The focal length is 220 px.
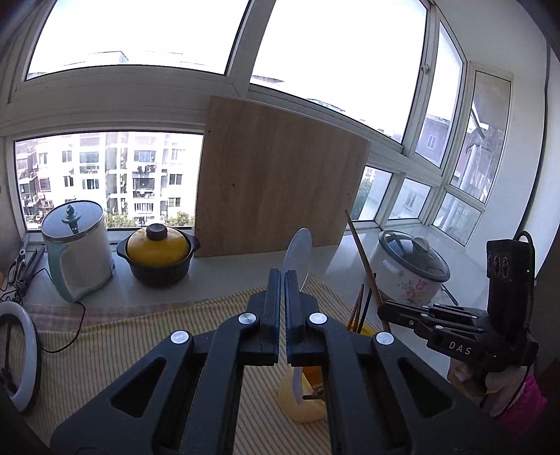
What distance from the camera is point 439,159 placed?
49.12 inches

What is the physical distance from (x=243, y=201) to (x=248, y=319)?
1.582ft

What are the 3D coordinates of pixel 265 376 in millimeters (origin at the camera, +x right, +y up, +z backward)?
(-26, -267, -301)

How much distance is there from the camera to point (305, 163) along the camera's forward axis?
58.8cm

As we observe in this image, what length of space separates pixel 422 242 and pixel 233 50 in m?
0.738

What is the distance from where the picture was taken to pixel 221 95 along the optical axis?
407 millimetres

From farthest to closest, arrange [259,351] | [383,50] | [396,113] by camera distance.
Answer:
[396,113], [383,50], [259,351]

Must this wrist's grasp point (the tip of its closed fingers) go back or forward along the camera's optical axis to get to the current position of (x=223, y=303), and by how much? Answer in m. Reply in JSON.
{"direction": "forward", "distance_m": 0.297}

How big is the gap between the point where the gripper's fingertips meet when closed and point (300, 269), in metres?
0.018

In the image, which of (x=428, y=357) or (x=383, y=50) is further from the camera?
(x=383, y=50)

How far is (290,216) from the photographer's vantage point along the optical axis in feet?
2.118

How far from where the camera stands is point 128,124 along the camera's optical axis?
1.176 ft

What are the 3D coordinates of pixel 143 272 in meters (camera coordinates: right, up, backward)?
(-0.281, -0.105, -0.371)

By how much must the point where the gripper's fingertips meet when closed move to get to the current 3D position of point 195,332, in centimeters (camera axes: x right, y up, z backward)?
(-15.9, -17.3, -21.2)

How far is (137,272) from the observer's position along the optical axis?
0.375 m

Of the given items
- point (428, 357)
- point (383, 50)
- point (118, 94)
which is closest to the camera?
point (118, 94)

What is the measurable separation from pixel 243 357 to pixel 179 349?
0.077ft

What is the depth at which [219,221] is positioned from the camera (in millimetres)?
536

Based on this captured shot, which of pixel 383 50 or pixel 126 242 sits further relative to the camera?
pixel 383 50

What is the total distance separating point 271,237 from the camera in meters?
0.645

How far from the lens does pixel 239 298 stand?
453mm

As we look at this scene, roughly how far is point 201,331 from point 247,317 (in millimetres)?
345

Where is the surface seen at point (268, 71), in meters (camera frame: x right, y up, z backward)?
(-0.033, 0.421, -0.502)

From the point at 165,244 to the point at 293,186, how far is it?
1.217 ft

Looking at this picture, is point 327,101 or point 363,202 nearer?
point 327,101

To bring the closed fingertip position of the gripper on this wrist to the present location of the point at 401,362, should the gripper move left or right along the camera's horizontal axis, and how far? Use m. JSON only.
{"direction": "right", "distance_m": 0.043}

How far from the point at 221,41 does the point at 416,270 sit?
751 mm
